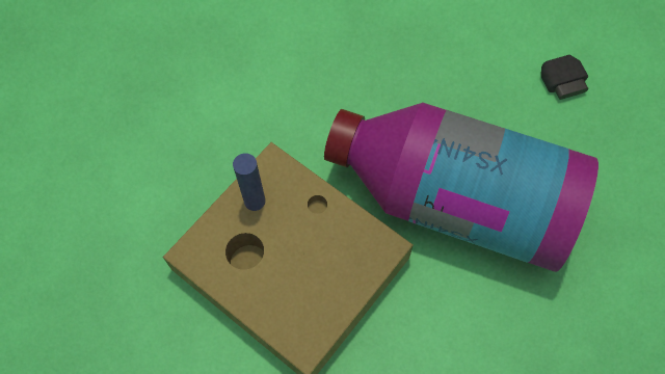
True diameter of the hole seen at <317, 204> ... 11mm
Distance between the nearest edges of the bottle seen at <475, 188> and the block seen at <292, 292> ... 5mm
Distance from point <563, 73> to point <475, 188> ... 131mm
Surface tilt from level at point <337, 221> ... 0°
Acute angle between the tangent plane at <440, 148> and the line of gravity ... 82°
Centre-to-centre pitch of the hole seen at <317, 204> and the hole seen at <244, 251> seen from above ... 47mm
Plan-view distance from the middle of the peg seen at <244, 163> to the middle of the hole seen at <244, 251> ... 29mm
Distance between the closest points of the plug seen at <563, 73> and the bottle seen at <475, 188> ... 58mm
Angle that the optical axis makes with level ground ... 66°
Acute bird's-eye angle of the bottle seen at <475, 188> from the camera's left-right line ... 21°
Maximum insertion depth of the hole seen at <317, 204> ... 8mm
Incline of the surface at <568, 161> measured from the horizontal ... 24°
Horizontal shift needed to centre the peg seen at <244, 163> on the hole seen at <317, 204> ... 34mm
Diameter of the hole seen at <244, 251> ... 21mm
